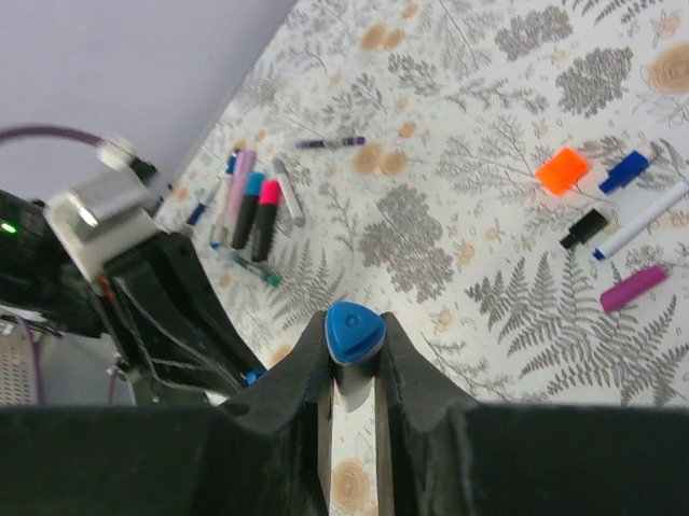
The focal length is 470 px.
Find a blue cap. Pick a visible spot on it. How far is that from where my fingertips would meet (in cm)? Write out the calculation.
Where the fingertips would meet: at (355, 321), depth ~ 14.9 cm
Blue cap: at (355, 325), depth ~ 11.8 cm
Forward = object depth - fingertip depth = 11.8 - 14.9 = -3.1 cm
Right of the fingertips ~ 0.0 cm
Down from the fingertips ~ -0.3 cm
Distance = sqrt(forward**2 + right**2 + down**2) = sqrt((-3.1)**2 + 0.0**2 + (-0.3)**2) = 3.1 cm
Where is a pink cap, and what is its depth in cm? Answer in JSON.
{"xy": [650, 277], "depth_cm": 29.3}
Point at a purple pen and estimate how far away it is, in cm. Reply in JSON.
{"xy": [355, 140], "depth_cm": 53.1}
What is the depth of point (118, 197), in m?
0.271
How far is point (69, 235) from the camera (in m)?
0.283
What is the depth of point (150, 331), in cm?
32.1
